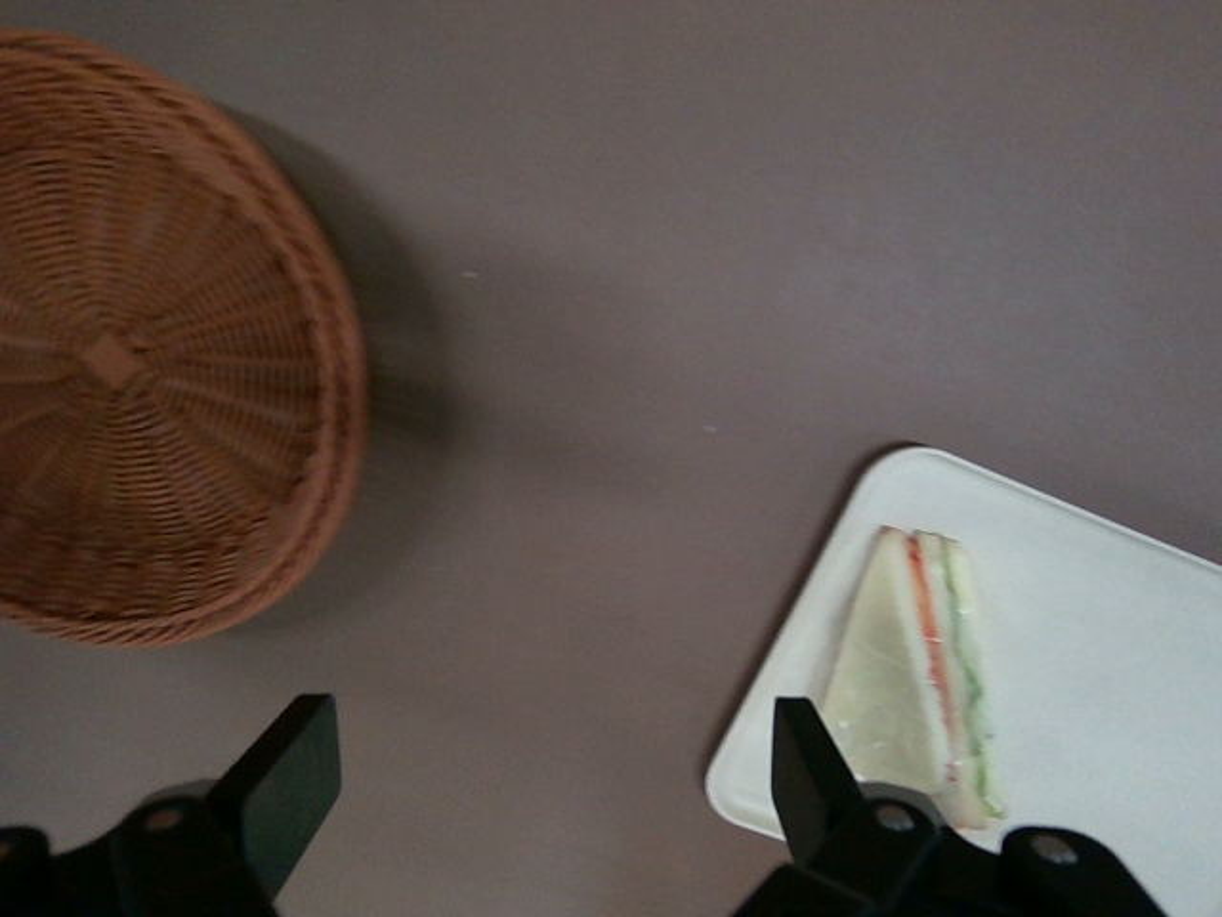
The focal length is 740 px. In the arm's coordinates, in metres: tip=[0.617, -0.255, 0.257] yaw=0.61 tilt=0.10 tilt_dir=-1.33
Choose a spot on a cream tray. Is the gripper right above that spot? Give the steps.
Cream tray: at (1127, 610)
Going straight down, the gripper lands at: (608, 443)
Error right in the picture ≈ 0.295 m
Error up in the picture ≈ -0.099 m
Picture right, in the arm's axes = (cos(yaw), sin(yaw)) = (cos(0.61), sin(0.61)) = (0.820, 0.573)
Picture up, in the arm's axes = (-sin(yaw), cos(yaw)) = (-0.573, 0.820)
Move = error right × picture right + error up × picture up = 0.295 × (0.820, 0.573) + (-0.099) × (-0.573, 0.820) = (0.299, 0.088) m
Target = tip + move = (0.617, -0.255) + (0.299, 0.088) = (0.916, -0.167) m
Length of the move = √(0.299² + 0.088²) = 0.312 m
Lined up (within 0.02 m)? 0.312 ≥ 0.02, so no
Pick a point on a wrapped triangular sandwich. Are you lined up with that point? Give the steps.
Wrapped triangular sandwich: at (915, 671)
Going straight down, the gripper lands at: (608, 443)
Error right in the picture ≈ 0.167 m
Error up in the picture ≈ -0.121 m
Picture right, in the arm's axes = (cos(yaw), sin(yaw)) = (cos(0.61), sin(0.61)) = (0.820, 0.573)
Picture up, in the arm's axes = (-sin(yaw), cos(yaw)) = (-0.573, 0.820)
Move = error right × picture right + error up × picture up = 0.167 × (0.820, 0.573) + (-0.121) × (-0.573, 0.820) = (0.206, -0.004) m
Target = tip + move = (0.617, -0.255) + (0.206, -0.004) = (0.823, -0.259) m
Length of the move = √(0.206² + (-0.004)²) = 0.206 m
Lined up (within 0.02 m)? 0.206 ≥ 0.02, so no
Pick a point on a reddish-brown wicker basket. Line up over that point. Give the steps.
Reddish-brown wicker basket: at (136, 363)
Going straight down, the gripper lands at: (608, 443)
Error right in the picture ≈ -0.249 m
Error up in the picture ≈ 0.048 m
Picture right, in the arm's axes = (cos(yaw), sin(yaw)) = (cos(0.61), sin(0.61)) = (0.820, 0.573)
Picture up, in the arm's axes = (-sin(yaw), cos(yaw)) = (-0.573, 0.820)
Move = error right × picture right + error up × picture up = -0.249 × (0.820, 0.573) + 0.048 × (-0.573, 0.820) = (-0.232, -0.103) m
Target = tip + move = (0.617, -0.255) + (-0.232, -0.103) = (0.385, -0.358) m
Length of the move = √((-0.232)² + (-0.103)²) = 0.254 m
Lined up before the move (within 0.02 m)? 0.254 ≥ 0.02, so no
